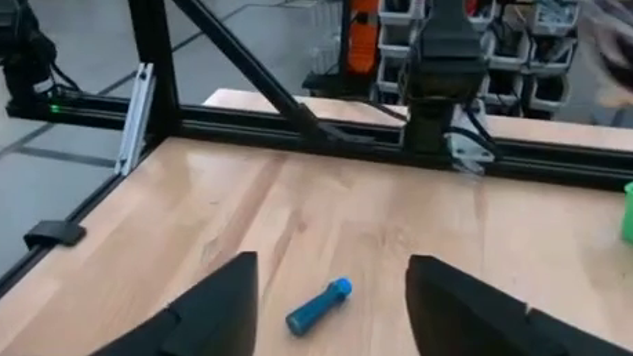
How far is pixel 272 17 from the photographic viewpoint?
404.4 cm

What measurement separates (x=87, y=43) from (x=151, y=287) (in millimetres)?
3552

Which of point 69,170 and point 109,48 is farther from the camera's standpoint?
point 109,48

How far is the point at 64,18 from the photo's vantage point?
3.89 m

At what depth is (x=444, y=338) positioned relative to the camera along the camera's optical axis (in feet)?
0.28

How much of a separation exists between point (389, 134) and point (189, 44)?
3.11 metres

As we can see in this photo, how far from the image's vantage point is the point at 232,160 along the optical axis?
0.58m

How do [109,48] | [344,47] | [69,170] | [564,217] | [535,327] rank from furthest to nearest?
[109,48], [344,47], [69,170], [564,217], [535,327]

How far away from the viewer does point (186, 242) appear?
0.45 m

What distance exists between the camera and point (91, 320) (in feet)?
1.17

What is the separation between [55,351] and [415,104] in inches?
17.67

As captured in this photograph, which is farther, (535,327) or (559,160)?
(559,160)

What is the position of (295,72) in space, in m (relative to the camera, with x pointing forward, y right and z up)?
(2.879, -0.138, 0.674)

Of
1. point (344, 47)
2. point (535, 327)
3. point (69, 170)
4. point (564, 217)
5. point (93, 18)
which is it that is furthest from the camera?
point (93, 18)

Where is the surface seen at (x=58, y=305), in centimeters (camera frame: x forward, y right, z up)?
(37.0, -22.5, -11.1)

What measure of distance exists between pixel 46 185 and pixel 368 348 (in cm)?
203.1

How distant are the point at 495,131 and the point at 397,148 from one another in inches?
6.64

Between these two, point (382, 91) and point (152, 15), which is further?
point (382, 91)

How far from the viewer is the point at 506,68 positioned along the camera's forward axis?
2.01 metres

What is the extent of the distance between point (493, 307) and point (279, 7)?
4.58 metres

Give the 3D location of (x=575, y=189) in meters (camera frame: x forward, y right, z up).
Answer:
(0.542, 0.304, -0.014)

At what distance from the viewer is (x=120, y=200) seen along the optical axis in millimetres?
501

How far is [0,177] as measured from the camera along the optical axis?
1.97 m
